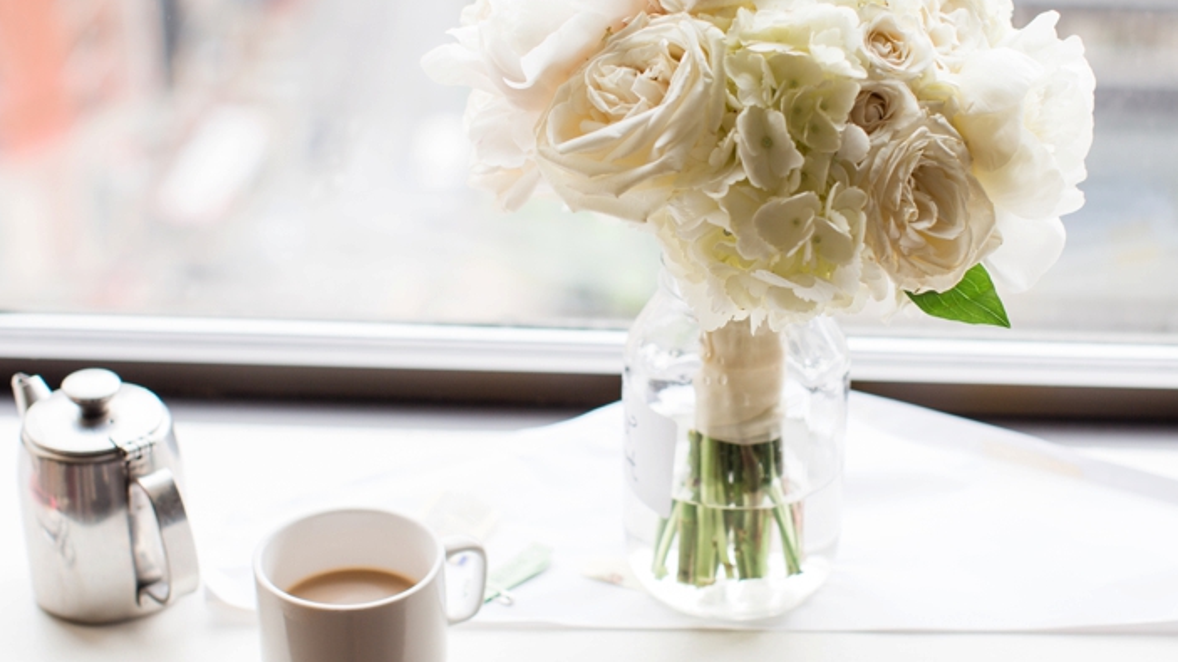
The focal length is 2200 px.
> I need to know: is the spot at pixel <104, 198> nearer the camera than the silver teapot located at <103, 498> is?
nope
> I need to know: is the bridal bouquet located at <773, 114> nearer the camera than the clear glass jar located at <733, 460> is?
yep
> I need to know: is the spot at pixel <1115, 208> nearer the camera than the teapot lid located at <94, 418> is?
nope
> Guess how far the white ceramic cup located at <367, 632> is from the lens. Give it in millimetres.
953mm, roughly.
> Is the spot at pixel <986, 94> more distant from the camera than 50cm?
yep
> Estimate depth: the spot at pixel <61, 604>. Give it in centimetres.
It's about 104.2cm away.
